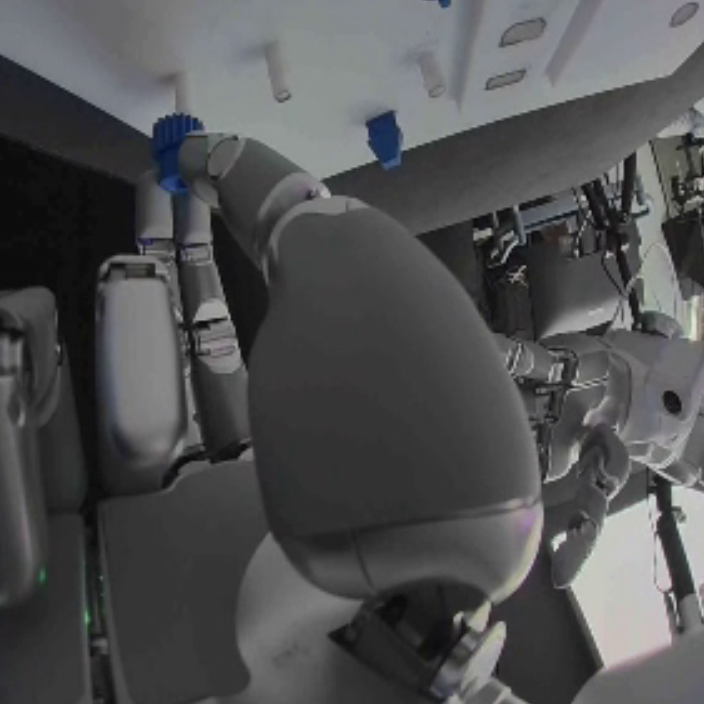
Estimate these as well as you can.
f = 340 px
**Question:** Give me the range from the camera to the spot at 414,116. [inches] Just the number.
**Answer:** 7.5

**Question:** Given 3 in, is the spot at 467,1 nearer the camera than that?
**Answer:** No

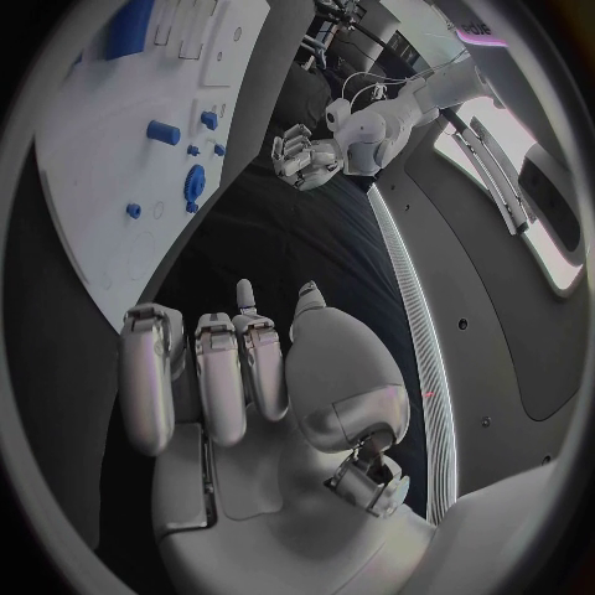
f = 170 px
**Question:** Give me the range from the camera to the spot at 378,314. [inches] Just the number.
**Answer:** 48.1

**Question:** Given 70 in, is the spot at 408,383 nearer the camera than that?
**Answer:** Yes

